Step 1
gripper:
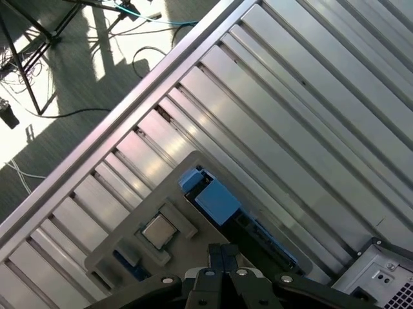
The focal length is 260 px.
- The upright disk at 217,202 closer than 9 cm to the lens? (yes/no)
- No
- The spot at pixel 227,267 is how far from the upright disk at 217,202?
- 5.6 cm
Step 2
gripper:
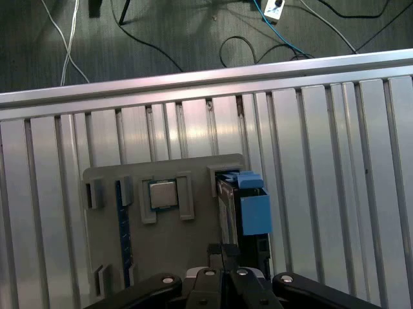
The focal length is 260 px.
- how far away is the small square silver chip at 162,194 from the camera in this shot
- 31.4 cm
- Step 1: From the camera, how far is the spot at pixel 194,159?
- 32.5 cm
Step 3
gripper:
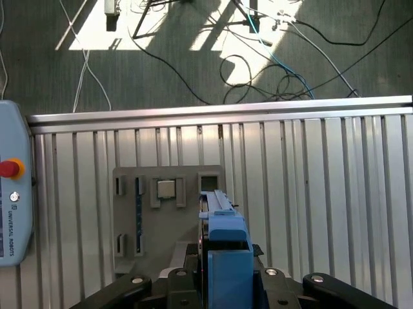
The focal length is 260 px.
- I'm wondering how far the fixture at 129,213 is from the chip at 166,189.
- 8.4 cm
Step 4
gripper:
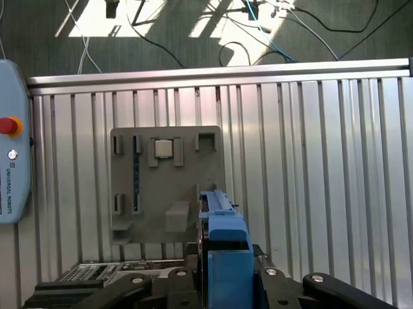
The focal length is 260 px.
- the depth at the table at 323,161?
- 49.4 cm
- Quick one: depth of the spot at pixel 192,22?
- 133.3 cm
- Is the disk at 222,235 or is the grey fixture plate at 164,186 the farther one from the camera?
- The grey fixture plate
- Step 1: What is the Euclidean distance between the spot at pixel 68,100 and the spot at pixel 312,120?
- 114.6 cm
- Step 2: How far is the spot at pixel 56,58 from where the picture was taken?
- 116.9 cm
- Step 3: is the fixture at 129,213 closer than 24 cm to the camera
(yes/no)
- No
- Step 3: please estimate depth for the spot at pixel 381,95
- 135.6 cm
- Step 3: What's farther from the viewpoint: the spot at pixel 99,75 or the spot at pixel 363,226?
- The spot at pixel 99,75
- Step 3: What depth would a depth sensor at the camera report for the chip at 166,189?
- 47.1 cm
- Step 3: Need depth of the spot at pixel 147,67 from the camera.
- 132.6 cm
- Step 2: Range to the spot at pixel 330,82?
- 33.8 cm
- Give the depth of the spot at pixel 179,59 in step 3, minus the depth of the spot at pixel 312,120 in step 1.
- 98.9 cm
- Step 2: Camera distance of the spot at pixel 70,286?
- 32.8 cm
